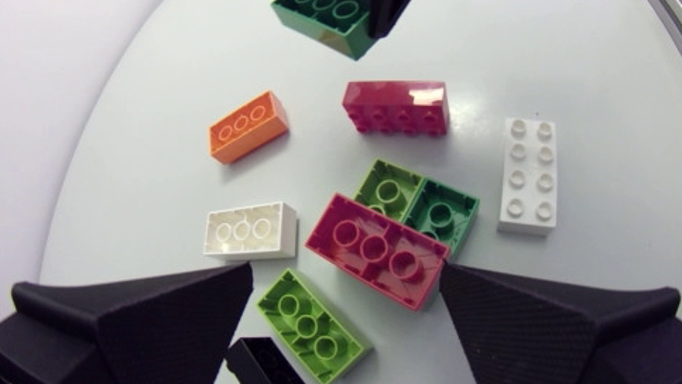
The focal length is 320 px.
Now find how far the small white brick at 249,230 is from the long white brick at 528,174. 0.168 m
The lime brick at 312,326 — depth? 0.167 m
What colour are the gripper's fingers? The gripper's fingers are black.
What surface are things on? A smooth, pale, curved-edged surface
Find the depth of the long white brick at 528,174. 0.149 m
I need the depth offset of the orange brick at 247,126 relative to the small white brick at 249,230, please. 0.040 m
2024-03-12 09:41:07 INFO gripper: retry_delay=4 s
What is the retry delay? 4 s
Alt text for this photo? Colourful toy building bricks lie scattered beneath a black gripper.
